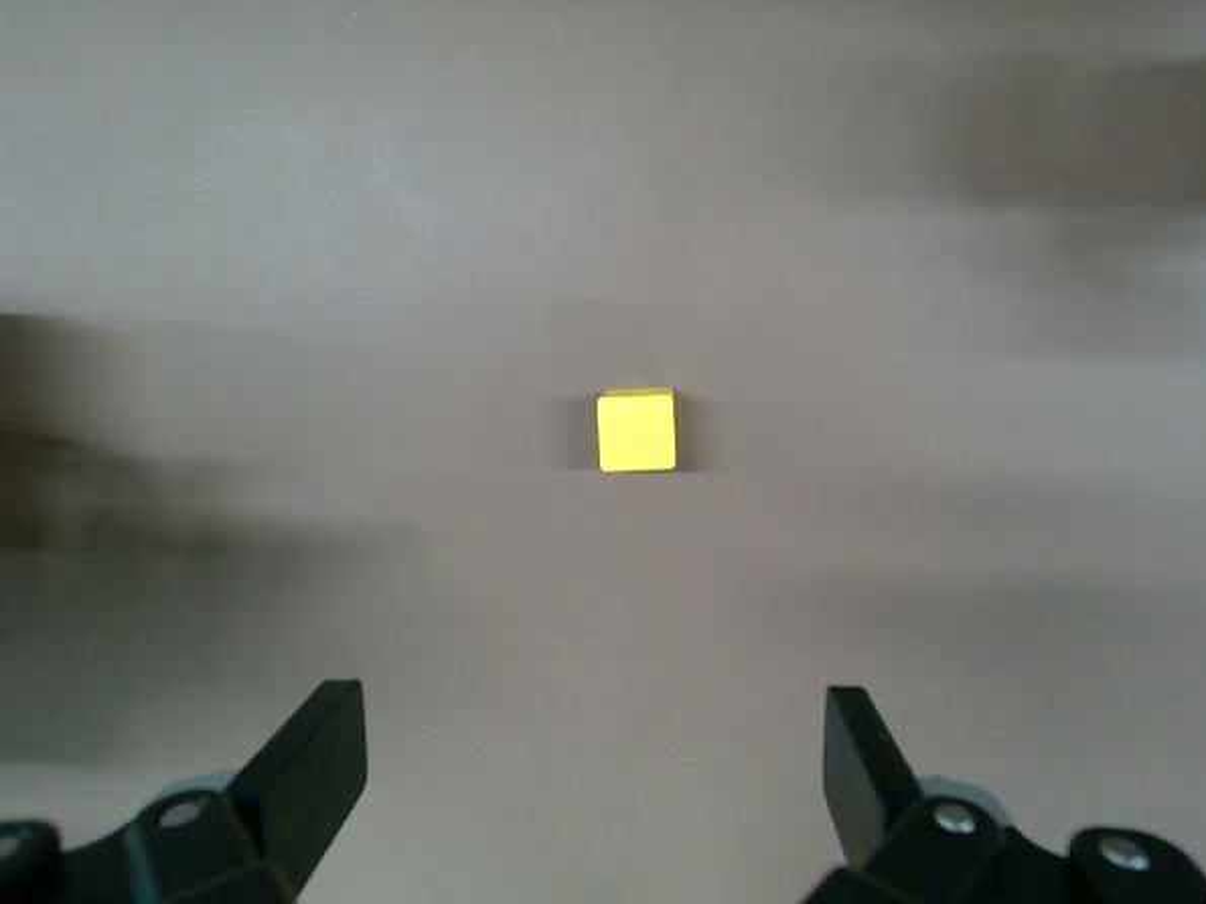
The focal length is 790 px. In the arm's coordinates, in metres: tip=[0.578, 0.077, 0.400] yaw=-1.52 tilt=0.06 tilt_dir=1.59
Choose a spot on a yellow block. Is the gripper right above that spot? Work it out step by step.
Yellow block: at (637, 418)
Going straight down, the gripper lands at: (664, 449)
Gap right in the image ≈ -0.017 m
Gap up in the image ≈ 0.021 m
Image right, in the arm's axes = (cos(yaw), sin(yaw)) = (cos(-1.52), sin(-1.52)) = (0.051, -0.999)
Image up, in the arm's axes = (-sin(yaw), cos(yaw)) = (0.999, 0.051)
Move = gap right × image right + gap up × image up = -0.017 × (0.051, -0.999) + 0.021 × (0.999, 0.051) = (0.020, 0.018) m
New position = tip + move = (0.578, 0.077) + (0.020, 0.018) = (0.598, 0.095) m
Length of the move = √(0.020² + 0.018²) = 0.027 m
Lined up (within 0.02 m)? 0.027 ≥ 0.02, so no
